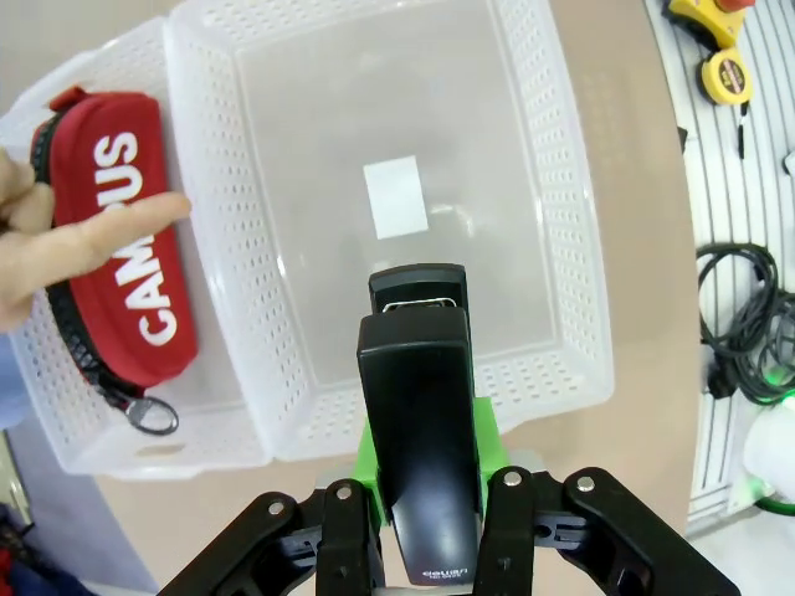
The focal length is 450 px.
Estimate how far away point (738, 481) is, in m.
0.479
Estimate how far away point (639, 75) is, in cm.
26.7
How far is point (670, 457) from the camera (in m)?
0.337
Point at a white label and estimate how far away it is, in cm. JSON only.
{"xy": [393, 180], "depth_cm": 29.5}
